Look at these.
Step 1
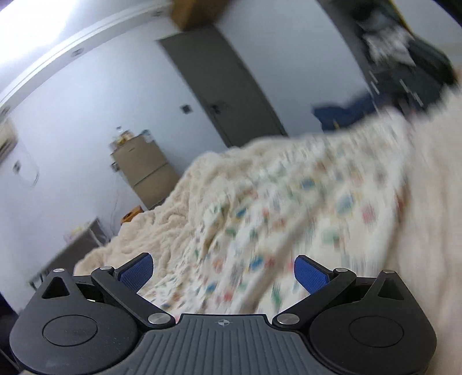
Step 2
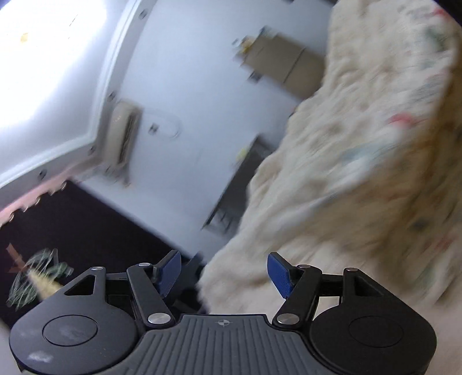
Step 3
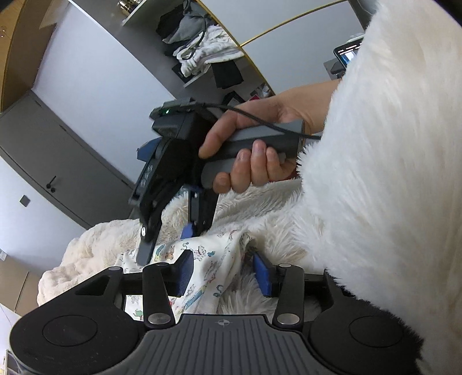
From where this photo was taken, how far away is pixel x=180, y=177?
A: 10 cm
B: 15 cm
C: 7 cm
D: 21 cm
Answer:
D: 21 cm
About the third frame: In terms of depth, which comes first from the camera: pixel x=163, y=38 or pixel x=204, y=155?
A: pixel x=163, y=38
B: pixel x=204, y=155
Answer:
B: pixel x=204, y=155
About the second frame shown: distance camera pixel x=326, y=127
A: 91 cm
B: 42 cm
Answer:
B: 42 cm
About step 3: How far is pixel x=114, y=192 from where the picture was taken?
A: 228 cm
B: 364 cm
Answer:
A: 228 cm
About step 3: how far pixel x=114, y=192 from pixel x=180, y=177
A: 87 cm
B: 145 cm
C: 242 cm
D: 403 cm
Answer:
C: 242 cm
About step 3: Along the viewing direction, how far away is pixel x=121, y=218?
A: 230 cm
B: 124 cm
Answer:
A: 230 cm
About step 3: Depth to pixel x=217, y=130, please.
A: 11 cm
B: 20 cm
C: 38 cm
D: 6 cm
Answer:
B: 20 cm
